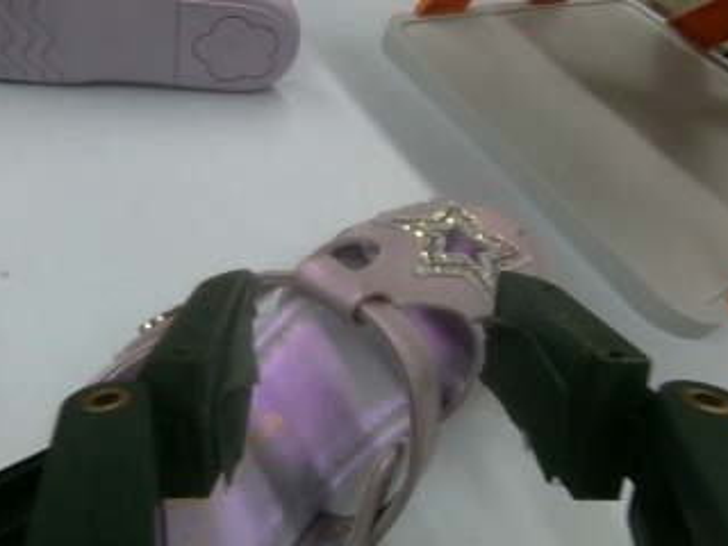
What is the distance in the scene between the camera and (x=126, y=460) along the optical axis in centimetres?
5.2

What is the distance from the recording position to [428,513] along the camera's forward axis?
151mm

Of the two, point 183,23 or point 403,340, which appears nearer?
point 403,340

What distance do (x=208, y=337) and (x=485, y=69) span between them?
10.91 inches

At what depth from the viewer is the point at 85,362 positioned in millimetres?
148

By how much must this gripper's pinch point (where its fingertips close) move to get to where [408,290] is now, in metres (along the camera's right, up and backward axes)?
(0.011, 0.002, -0.013)

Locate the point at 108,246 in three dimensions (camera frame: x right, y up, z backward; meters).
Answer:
(-0.093, 0.010, -0.174)

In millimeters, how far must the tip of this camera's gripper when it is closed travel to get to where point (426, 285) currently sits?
22

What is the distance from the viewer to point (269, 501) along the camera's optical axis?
0.122 m

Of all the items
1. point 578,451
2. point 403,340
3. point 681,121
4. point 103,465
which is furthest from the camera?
point 681,121

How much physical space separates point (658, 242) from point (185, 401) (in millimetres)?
241

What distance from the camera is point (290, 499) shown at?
0.124 meters

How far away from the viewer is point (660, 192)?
0.266 meters

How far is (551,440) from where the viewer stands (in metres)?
0.079

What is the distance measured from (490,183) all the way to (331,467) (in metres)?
0.170

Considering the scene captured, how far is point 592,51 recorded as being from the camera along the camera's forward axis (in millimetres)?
346

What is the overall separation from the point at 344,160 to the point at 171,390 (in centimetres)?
18.2

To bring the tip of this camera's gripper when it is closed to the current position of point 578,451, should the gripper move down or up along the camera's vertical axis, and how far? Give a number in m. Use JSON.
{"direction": "down", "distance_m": 0.020}

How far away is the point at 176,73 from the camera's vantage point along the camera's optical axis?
22.0cm

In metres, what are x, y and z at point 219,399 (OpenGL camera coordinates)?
(-0.021, -0.018, -0.070)

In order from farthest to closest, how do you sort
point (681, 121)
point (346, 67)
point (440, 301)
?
point (681, 121) > point (346, 67) > point (440, 301)

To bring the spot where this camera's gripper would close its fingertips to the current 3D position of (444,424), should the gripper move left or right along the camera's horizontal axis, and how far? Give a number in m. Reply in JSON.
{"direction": "right", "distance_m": 0.027}

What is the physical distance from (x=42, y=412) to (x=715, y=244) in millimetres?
293

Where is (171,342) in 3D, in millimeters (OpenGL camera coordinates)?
(-28, -10, -71)

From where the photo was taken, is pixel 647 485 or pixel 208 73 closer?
pixel 647 485

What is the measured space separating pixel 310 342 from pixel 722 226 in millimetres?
240

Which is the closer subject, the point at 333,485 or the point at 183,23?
the point at 333,485
